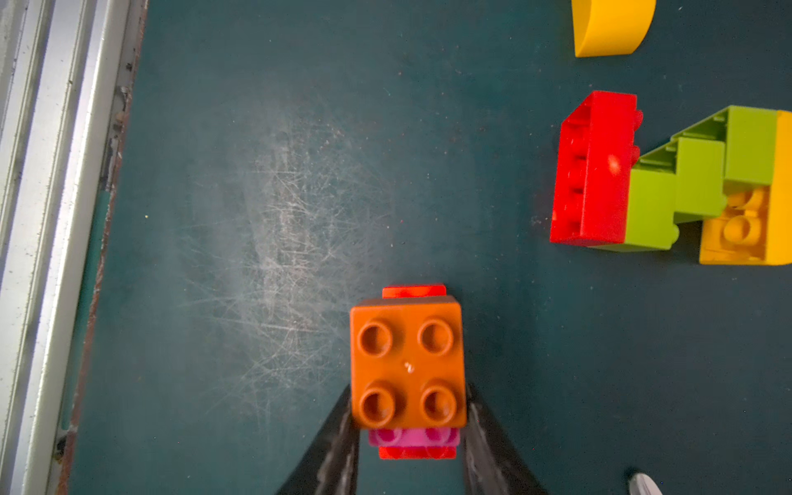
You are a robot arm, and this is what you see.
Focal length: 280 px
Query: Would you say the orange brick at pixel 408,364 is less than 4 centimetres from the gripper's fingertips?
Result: Yes
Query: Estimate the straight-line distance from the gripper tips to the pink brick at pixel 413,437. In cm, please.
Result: 1.0 centimetres
